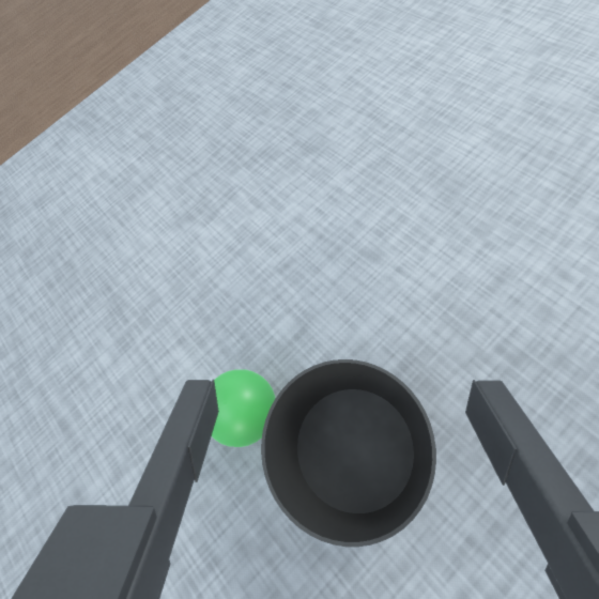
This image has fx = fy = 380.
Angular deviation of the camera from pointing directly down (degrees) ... 25
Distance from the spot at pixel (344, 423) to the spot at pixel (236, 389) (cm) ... 7
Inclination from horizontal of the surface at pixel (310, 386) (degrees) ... 87
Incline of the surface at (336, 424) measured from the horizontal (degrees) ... 0
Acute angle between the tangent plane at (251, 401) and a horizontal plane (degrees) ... 39
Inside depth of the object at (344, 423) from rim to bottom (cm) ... 6
